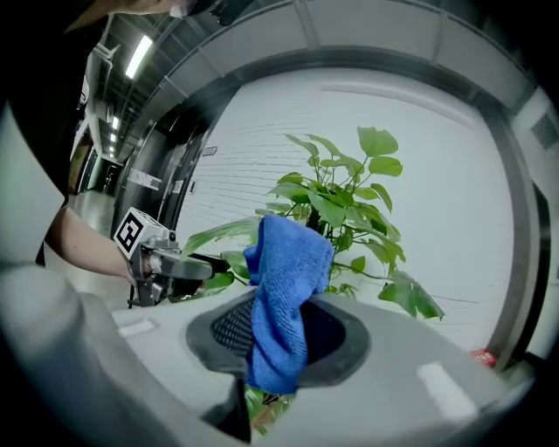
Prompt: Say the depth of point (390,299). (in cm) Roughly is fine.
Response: 25 cm from the camera.

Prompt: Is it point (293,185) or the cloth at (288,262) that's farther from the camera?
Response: Probably point (293,185).

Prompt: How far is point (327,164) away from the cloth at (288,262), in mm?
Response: It's about 354 mm.

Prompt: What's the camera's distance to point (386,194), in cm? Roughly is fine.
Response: About 36 cm from the camera.

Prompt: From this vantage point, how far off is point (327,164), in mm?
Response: Somewhere near 349 mm.

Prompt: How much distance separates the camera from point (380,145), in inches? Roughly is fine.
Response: Depth: 10 in.

